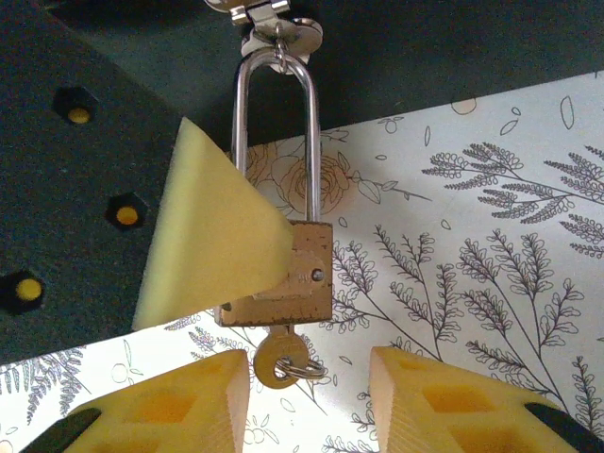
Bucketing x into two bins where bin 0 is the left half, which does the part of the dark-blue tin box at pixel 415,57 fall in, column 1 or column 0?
column 1
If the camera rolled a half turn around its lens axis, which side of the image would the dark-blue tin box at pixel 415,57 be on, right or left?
left
